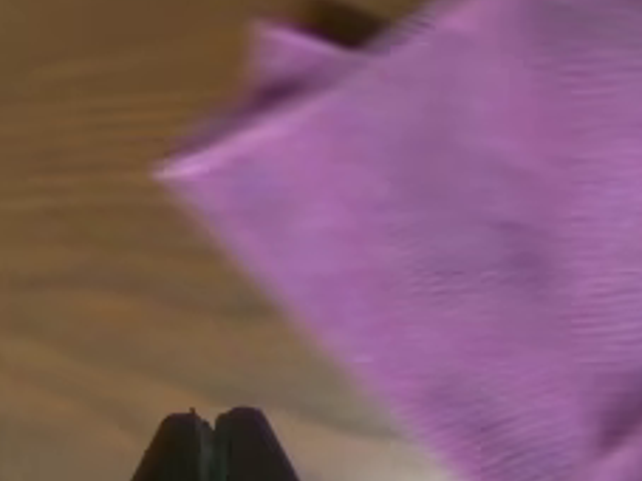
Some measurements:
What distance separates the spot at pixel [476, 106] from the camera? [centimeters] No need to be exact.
~19 centimeters
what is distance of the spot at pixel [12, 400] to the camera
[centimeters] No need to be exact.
~34 centimeters
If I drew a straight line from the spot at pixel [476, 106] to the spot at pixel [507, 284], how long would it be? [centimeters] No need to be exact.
~4 centimeters
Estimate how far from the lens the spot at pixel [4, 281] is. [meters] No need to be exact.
~0.33 meters
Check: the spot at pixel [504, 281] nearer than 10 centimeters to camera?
no
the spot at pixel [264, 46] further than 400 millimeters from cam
no
